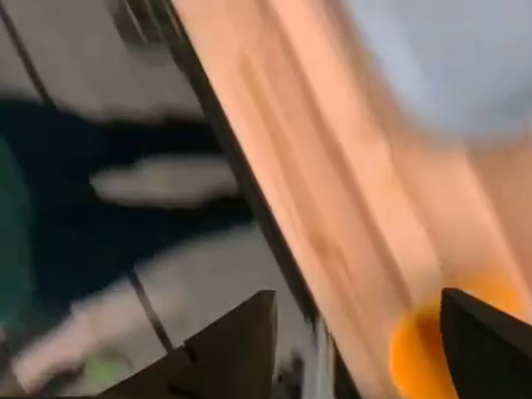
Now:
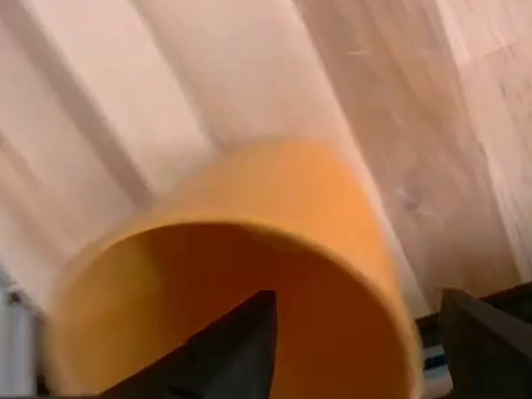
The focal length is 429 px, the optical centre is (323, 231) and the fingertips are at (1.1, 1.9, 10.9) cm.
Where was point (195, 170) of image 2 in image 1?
[433, 286]
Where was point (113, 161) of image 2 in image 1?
[393, 274]
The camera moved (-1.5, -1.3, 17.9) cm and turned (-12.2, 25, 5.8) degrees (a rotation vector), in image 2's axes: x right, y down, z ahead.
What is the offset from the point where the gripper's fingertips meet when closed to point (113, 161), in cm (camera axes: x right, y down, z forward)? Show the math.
Match in image 1: (393, 274)
Lens distortion: small
Without the rotation = (393, 274) rotated by (12.2, -25, -5.8) degrees = (201, 183)
Parallax in x = 201 - 113 = 88 px
Pixels from centre = 201 - 323 = -122 px
Depth = (focal length · move right - pixels from centre · move ahead) / parallax = (429 · (-1.5) - (-122) · 17.9) / 88 = (-643.5 - (-2183.8)) / 88 = 1540.3 / 88 = 17.5 cm
Right of the camera = (x - centre x) · depth / focal length = (113 - 323) · 17.5 / 429 = -8.6 cm
Down from the camera = (y - centre y) · depth / focal length = (161 - 231) · 17.5 / 429 = -2.9 cm
From the fingertips = (right, down, depth) - fingertips = (-8.6, -2.9, 17.5) - (1.1, 1.9, 10.9) = (-9.7, -4.8, 6.6) cm
Between the fingers? no
